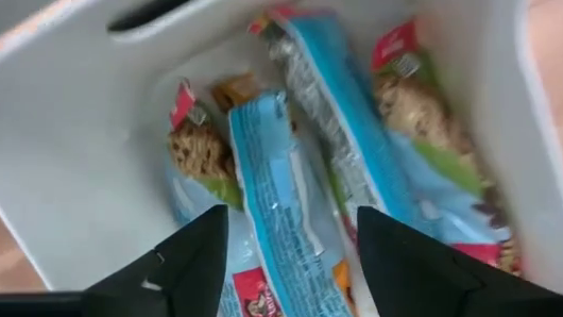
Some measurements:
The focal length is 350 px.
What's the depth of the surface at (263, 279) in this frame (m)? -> About 0.144 m.
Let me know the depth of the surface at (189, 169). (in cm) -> About 13.2 cm.
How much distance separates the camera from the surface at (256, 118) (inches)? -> About 4.7 in.
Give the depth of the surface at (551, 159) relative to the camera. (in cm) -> About 10.2 cm.
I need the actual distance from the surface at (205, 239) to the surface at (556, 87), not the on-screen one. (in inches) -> About 6.0 in.
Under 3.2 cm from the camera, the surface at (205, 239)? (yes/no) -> No.
